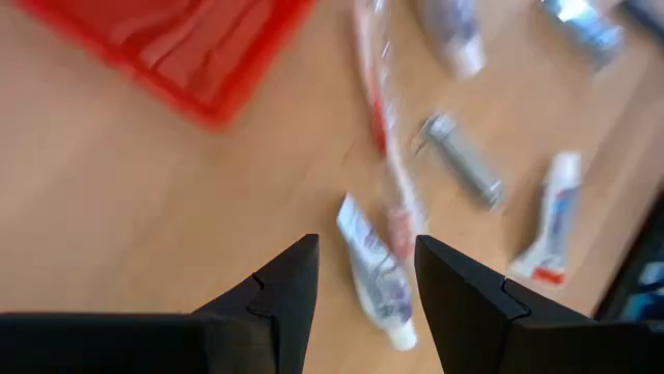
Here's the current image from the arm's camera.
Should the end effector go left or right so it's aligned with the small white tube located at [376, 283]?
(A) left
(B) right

(B) right

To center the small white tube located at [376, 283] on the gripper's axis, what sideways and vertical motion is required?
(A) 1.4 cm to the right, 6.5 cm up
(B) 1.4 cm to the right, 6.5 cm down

(B) 1.4 cm to the right, 6.5 cm down

